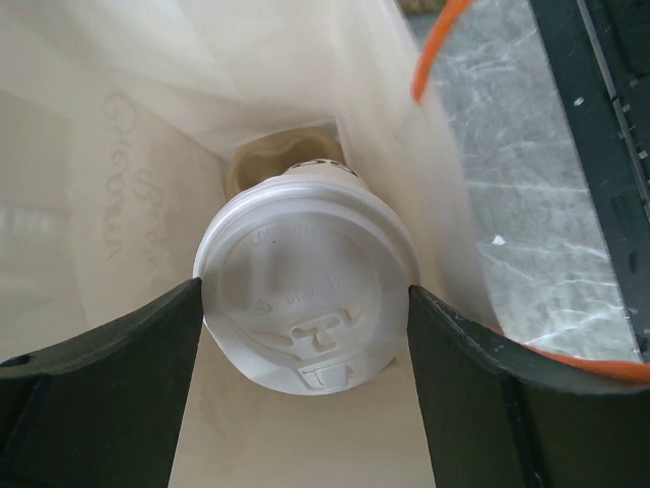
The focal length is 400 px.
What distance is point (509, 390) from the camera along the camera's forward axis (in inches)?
2.71

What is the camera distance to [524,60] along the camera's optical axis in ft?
1.081

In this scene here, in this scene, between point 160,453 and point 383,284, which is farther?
point 383,284

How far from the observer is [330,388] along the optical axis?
15.2 centimetres

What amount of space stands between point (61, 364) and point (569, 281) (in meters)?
0.343

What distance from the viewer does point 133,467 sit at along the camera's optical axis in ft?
0.300

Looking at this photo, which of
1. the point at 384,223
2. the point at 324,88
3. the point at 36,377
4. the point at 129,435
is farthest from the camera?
the point at 324,88

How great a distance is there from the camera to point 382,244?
13.6 centimetres

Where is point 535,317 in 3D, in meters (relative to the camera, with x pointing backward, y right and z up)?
(-0.325, 0.175, -0.059)

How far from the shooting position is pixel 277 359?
0.495 feet

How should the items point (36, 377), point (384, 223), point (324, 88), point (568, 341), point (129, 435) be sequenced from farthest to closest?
point (568, 341) → point (324, 88) → point (384, 223) → point (129, 435) → point (36, 377)

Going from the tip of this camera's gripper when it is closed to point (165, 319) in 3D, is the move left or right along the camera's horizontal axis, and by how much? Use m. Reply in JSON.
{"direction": "left", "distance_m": 0.037}

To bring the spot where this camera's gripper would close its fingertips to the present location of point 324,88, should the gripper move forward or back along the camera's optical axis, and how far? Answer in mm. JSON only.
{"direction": "forward", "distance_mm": 136}

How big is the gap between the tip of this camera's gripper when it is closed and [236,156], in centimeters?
19.9

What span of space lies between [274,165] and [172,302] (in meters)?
0.220

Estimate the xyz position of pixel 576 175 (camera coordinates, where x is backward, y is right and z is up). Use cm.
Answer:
(-31.1, 20.0, 5.6)

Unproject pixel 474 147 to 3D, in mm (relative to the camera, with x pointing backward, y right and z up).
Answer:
(-349, 133, 87)

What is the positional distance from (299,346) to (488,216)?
0.834ft

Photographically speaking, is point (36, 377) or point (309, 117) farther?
point (309, 117)

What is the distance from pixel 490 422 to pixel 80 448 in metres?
0.077

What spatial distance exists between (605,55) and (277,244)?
320mm

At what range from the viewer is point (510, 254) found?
33.4cm

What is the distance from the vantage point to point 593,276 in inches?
12.04

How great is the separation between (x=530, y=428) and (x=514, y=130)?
12.82 inches

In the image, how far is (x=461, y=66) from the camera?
0.354 m

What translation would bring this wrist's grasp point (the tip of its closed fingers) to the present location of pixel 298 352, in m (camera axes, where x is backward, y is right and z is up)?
(-0.001, -0.004, -0.022)

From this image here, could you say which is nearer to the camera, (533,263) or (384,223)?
(384,223)
